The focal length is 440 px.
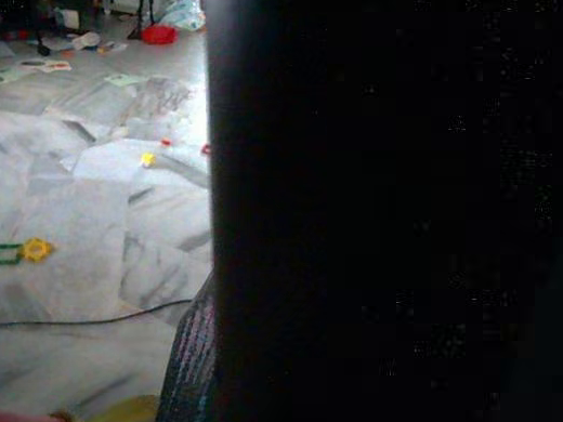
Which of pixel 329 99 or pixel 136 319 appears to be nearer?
pixel 329 99

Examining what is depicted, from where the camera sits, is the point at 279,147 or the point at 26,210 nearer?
the point at 279,147

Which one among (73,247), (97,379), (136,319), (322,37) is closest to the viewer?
(322,37)

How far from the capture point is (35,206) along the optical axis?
1.188 m

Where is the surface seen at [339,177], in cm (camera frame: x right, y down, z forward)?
(0.7, -0.4, 5.4)

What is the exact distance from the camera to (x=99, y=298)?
3.241ft

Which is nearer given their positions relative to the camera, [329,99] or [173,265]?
[329,99]

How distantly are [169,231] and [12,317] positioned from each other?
0.436 metres

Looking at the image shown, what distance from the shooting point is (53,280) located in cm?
100.0

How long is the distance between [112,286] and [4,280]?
236mm

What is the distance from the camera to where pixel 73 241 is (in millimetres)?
1109

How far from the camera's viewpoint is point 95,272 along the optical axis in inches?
41.16

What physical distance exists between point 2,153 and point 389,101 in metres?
1.600

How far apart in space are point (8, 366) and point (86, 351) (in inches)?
5.53

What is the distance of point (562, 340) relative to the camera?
0.060 metres

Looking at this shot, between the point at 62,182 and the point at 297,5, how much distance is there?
1415 millimetres

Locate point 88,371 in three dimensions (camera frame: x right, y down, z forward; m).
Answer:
(-0.378, 0.314, 0.849)

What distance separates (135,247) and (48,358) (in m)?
0.356

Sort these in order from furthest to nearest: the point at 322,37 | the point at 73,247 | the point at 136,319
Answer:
the point at 73,247 > the point at 136,319 > the point at 322,37

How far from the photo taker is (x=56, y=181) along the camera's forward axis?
4.247ft

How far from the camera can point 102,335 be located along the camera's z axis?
91.4 centimetres

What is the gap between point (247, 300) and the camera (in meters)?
0.060

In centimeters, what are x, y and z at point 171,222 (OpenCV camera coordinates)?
(-31.6, 3.2, 124.6)
